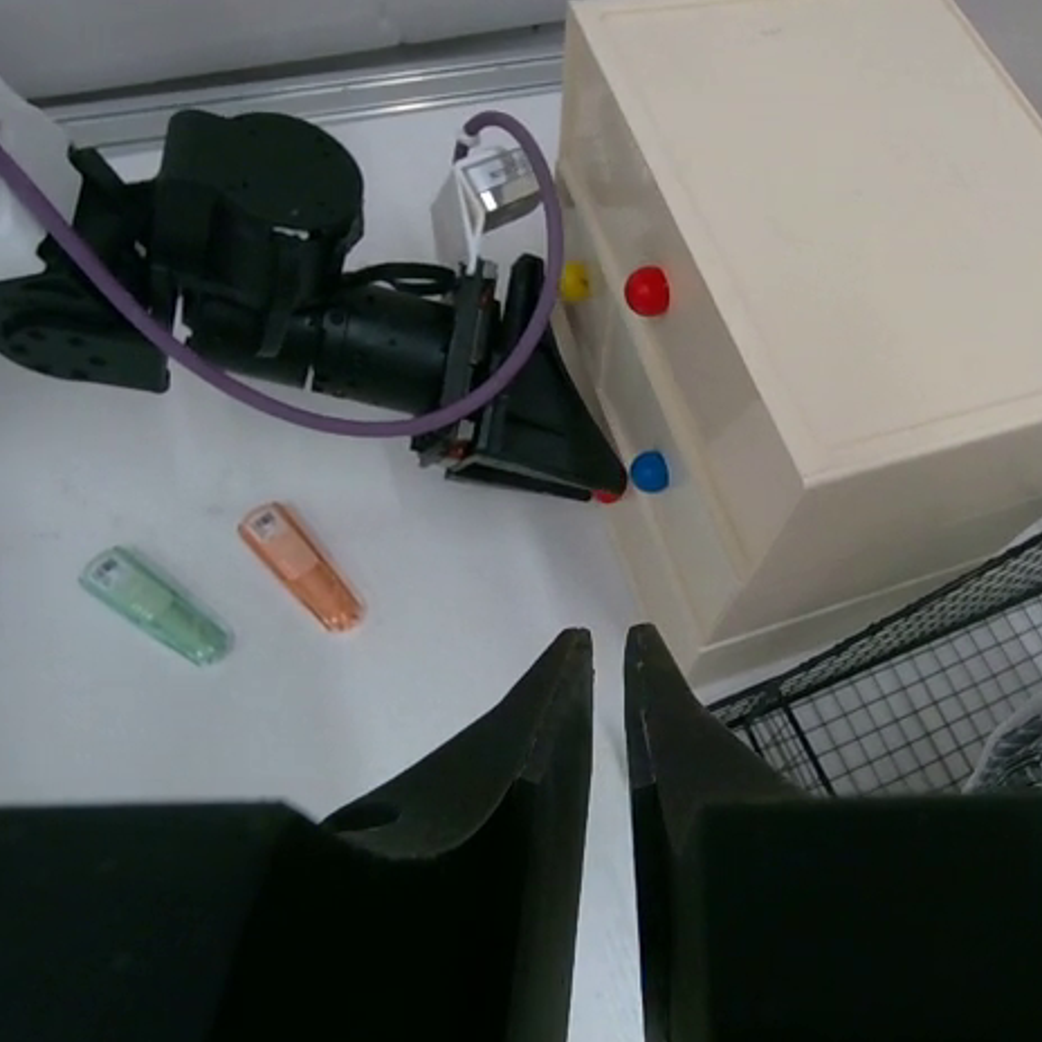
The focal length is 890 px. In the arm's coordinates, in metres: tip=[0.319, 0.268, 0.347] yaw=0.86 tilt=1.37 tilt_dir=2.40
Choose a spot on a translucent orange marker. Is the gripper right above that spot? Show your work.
Translucent orange marker: at (270, 531)
Where the gripper would land: (521, 883)
Gap right in the image ≈ -0.145 m
Gap up in the image ≈ 0.173 m
Image right, in the arm's axes = (cos(yaw), sin(yaw)) = (cos(0.86), sin(0.86)) = (0.652, 0.758)
Image up, in the arm's axes = (-sin(yaw), cos(yaw)) = (-0.758, 0.652)
Move = gap right * image right + gap up * image up = -0.145 * (0.652, 0.758) + 0.173 * (-0.758, 0.652) = (-0.226, 0.003) m
Goal = tip + move = (0.319, 0.268) + (-0.226, 0.003) = (0.093, 0.271) m
Distance to move = sqrt((-0.226)^2 + 0.003^2) = 0.226 m
Lined up (within 0.02 m)? 0.226 >= 0.02, so no
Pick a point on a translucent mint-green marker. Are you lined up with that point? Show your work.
Translucent mint-green marker: at (122, 580)
Where the gripper would land: (521, 883)
Gap right in the image ≈ -0.214 m
Gap up in the image ≈ 0.142 m
Image right, in the arm's axes = (cos(yaw), sin(yaw)) = (cos(0.86), sin(0.86)) = (0.652, 0.758)
Image up, in the arm's axes = (-sin(yaw), cos(yaw)) = (-0.758, 0.652)
Move = gap right * image right + gap up * image up = -0.214 * (0.652, 0.758) + 0.142 * (-0.758, 0.652) = (-0.247, -0.070) m
Goal = tip + move = (0.319, 0.268) + (-0.247, -0.070) = (0.072, 0.198) m
Distance to move = sqrt((-0.247)^2 + (-0.070)^2) = 0.257 m
Lined up (within 0.02 m)? 0.257 >= 0.02, so no
